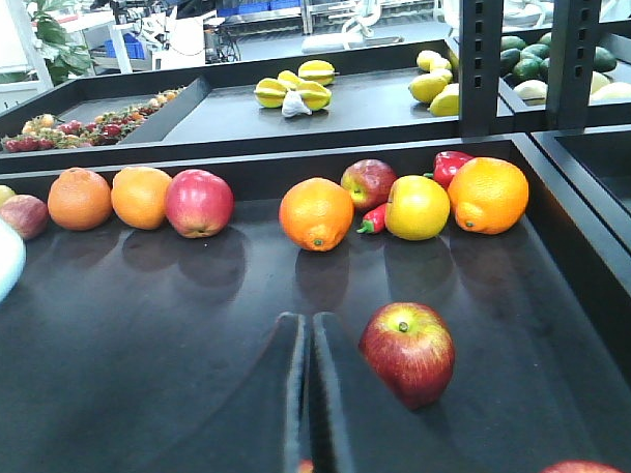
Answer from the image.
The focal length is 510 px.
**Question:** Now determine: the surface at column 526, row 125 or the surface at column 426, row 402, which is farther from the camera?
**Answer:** The surface at column 526, row 125.

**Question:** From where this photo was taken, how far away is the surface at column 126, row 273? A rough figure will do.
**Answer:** 680mm.

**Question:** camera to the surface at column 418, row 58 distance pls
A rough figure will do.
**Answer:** 1422mm.

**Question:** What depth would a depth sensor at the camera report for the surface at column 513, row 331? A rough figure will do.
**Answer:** 501mm.

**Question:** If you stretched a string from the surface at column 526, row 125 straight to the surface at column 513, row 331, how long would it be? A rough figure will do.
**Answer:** 461mm.

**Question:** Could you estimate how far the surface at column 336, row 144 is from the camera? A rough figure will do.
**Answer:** 888mm.

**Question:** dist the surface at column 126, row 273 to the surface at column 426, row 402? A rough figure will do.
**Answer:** 437mm.

